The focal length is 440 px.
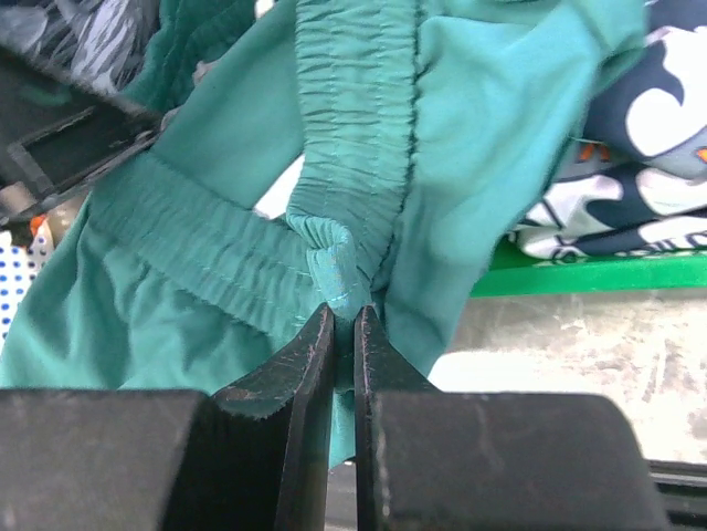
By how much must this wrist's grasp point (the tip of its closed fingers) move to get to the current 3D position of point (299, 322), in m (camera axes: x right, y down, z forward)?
(-0.021, 0.007, 0.035)

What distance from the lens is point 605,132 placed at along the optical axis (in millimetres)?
177

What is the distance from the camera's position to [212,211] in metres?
0.209

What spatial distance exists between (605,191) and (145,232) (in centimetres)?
21.7

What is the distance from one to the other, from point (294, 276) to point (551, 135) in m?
0.116

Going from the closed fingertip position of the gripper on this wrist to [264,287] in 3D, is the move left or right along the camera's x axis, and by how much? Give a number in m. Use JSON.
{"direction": "left", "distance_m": 0.038}

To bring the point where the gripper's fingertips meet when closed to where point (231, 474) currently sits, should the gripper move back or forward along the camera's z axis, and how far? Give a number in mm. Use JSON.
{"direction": "back", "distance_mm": 106}

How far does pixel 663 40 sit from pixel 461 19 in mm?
81

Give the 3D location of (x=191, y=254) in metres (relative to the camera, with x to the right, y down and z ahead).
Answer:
(-0.081, -0.004, 0.206)

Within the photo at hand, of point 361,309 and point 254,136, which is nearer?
point 361,309

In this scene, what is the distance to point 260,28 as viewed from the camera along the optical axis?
19.3 centimetres

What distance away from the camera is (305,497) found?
70 mm

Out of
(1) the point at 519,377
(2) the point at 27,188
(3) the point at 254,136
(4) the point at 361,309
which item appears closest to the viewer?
(4) the point at 361,309

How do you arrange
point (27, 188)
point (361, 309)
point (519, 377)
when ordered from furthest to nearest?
point (519, 377) > point (27, 188) > point (361, 309)

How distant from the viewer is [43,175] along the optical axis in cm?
17.7

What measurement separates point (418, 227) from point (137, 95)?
180 millimetres

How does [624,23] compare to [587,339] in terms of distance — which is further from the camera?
[587,339]

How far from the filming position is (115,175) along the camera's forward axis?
21.7 cm

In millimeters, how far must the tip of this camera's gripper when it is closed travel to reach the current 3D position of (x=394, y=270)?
35

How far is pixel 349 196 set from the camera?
181mm

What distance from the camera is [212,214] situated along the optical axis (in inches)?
8.23

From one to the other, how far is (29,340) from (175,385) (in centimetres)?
8.8

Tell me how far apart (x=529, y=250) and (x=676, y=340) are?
0.083m

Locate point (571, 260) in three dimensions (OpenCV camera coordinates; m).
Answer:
(0.101, -0.001, 0.208)

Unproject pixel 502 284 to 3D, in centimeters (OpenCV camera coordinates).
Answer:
(6.9, 1.1, 21.3)

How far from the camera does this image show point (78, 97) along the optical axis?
0.197 m
